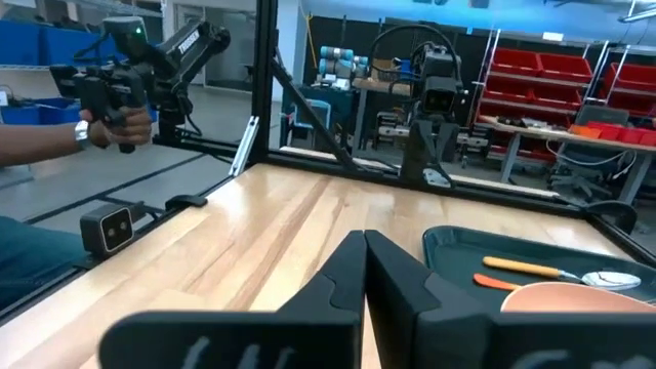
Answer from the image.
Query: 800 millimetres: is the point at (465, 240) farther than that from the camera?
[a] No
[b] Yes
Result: a
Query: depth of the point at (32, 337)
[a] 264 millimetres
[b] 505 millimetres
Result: a
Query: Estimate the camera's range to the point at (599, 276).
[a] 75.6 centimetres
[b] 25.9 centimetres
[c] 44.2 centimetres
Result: c
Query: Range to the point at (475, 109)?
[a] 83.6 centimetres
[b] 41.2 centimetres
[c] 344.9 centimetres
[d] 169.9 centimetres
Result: c
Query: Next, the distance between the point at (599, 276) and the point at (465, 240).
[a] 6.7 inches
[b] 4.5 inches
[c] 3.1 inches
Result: a
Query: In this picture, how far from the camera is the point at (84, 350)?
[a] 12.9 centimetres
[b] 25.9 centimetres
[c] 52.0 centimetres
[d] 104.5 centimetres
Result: b
